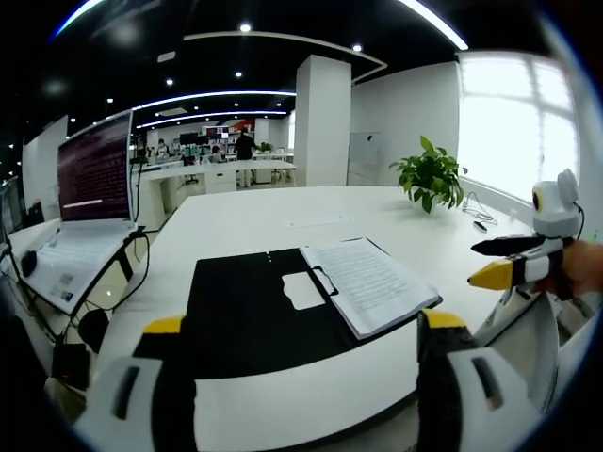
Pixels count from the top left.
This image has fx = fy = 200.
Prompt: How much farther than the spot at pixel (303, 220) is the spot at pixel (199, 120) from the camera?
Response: 15.7 feet

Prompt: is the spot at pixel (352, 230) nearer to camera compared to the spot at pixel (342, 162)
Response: Yes

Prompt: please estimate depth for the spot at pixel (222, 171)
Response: 7.3 feet

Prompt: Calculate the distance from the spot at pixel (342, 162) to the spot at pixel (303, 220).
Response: 8.8 feet

